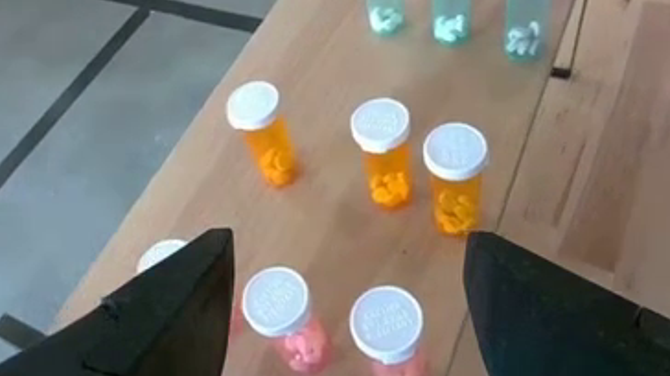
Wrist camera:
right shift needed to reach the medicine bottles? Yes
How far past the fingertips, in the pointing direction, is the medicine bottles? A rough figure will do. 6 inches
